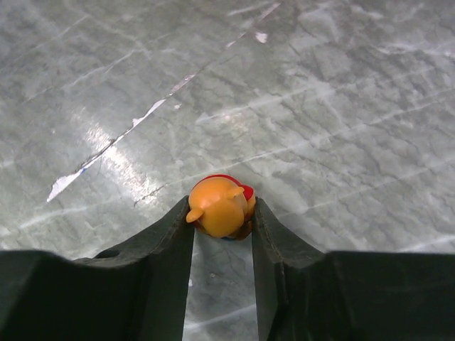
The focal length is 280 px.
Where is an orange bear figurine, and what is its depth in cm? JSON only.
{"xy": [222, 202], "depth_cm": 10.6}
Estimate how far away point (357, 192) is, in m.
0.15
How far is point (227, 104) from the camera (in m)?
0.16
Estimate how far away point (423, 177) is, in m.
0.15
